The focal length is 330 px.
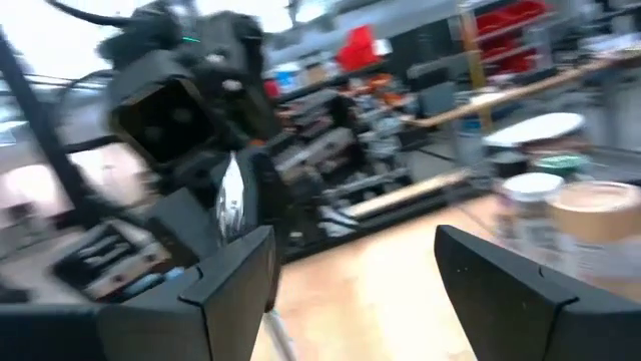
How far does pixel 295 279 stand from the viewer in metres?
0.540

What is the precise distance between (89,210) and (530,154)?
68.7 centimetres

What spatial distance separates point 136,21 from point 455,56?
2.312 m

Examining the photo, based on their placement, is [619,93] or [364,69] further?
[619,93]

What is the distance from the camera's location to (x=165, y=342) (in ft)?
0.155

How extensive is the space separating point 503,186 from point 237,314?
0.410 meters

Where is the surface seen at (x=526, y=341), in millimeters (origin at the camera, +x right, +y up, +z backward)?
(42, -33, -65)

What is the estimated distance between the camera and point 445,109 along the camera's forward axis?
2088mm

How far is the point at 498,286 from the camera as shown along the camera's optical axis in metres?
0.073

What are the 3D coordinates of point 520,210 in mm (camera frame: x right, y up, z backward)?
(205, -29, -332)

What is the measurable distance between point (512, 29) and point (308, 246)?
171.63 inches

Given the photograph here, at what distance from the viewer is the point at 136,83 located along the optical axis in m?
0.168

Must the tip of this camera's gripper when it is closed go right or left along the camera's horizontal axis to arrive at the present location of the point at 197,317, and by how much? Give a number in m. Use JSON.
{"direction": "left", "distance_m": 0.032}

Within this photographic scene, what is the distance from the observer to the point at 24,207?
4.302m

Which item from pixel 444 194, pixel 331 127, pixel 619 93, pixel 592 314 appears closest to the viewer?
pixel 592 314

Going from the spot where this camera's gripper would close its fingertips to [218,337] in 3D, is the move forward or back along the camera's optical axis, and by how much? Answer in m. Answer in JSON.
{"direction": "back", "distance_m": 0.044}

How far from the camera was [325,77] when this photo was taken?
2.115 metres

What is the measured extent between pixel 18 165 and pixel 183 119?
567.3 centimetres

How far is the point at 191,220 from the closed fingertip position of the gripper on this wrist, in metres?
0.093

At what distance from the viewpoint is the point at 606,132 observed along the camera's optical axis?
2.393 metres

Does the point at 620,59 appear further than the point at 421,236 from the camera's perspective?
Yes

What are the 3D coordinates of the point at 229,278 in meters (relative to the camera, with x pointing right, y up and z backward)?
(-0.020, -0.021, -0.069)

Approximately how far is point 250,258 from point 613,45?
9.979ft

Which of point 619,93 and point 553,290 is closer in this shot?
point 553,290

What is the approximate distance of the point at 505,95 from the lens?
203.0 centimetres

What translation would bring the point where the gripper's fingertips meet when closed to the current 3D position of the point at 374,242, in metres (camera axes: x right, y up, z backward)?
(0.081, -0.088, -0.461)

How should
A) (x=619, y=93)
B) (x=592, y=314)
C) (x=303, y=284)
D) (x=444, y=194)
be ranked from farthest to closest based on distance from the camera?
1. (x=619, y=93)
2. (x=444, y=194)
3. (x=303, y=284)
4. (x=592, y=314)
